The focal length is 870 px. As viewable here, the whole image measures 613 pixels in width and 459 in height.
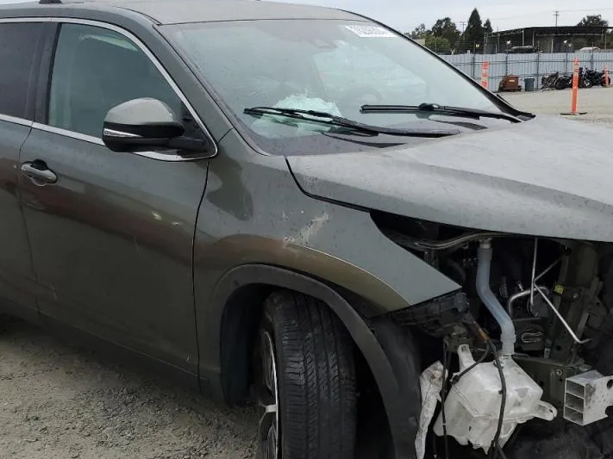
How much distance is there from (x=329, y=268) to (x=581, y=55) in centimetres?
4464

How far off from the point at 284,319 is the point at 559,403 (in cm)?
94

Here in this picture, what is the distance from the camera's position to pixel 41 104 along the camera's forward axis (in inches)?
159

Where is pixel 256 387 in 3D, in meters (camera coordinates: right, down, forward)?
(-0.19, 0.61, 3.36)

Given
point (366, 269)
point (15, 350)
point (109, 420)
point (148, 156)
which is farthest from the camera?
point (15, 350)

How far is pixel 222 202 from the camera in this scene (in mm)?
3109

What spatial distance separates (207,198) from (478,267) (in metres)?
1.03

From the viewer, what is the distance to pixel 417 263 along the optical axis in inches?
104

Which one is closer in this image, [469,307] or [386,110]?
[469,307]

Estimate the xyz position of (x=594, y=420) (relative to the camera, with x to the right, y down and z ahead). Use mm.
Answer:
(882, 586, 2606)

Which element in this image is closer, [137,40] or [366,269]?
[366,269]

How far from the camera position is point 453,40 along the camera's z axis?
78.1 m

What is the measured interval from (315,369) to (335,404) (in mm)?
136

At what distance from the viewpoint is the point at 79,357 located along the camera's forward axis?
4870 mm

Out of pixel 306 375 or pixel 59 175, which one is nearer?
pixel 306 375

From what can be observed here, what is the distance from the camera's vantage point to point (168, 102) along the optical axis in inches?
134

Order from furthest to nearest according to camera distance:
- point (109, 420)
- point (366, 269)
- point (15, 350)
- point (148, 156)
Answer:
1. point (15, 350)
2. point (109, 420)
3. point (148, 156)
4. point (366, 269)

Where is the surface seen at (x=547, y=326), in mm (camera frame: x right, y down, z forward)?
(776, 313, 2752)

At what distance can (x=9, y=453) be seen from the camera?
3.77 metres

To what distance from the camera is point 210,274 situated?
3.14 meters

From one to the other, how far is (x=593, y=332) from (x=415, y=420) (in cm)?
63

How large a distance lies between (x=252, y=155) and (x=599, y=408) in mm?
1436

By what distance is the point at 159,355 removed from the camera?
3498 mm
